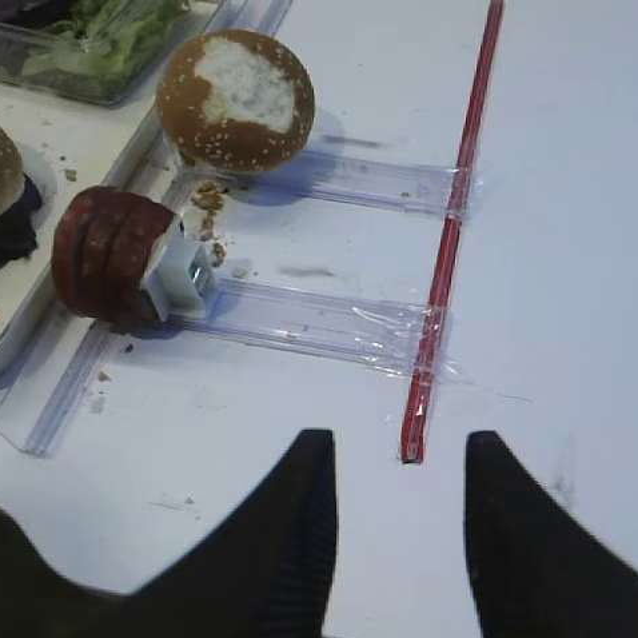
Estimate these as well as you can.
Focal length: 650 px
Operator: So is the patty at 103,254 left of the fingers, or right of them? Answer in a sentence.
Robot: To bring the tool in line with the patty at 103,254, nudge it left.
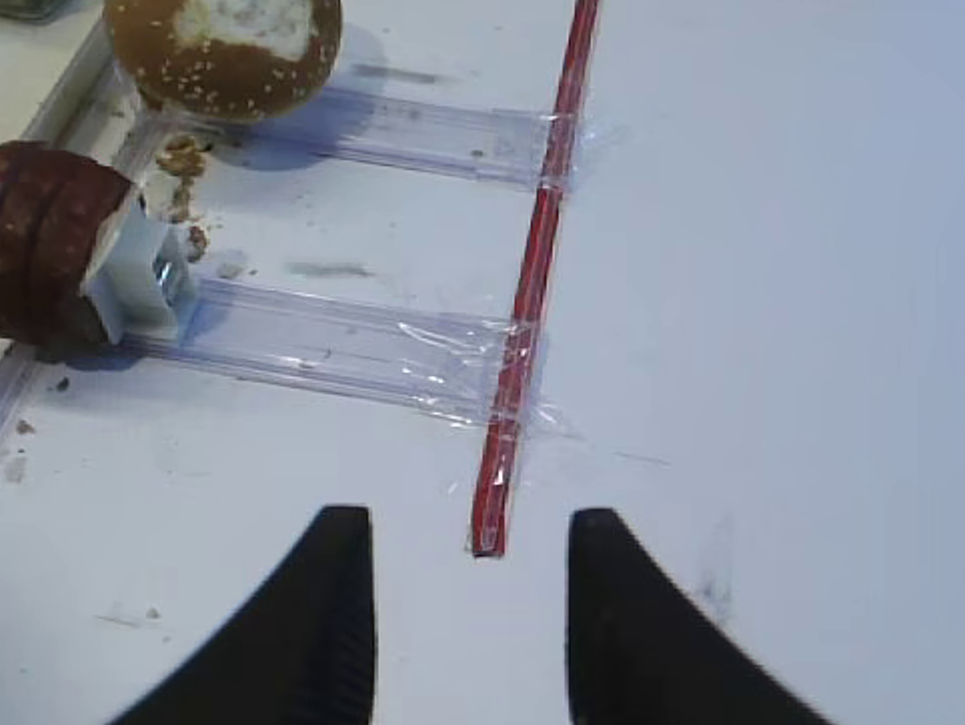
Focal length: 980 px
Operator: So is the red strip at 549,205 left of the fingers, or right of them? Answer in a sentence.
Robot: To bring the tool in line with the red strip at 549,205, nudge it right.
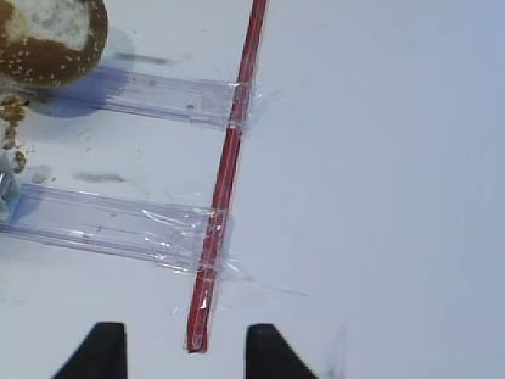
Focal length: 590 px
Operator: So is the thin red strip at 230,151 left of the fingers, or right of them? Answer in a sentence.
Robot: To bring the tool in line with the thin red strip at 230,151, nudge it right.
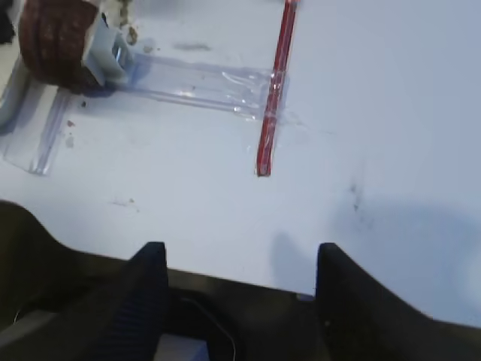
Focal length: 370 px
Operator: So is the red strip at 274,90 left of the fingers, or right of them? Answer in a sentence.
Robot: To bring the tool in line with the red strip at 274,90, nudge it right.
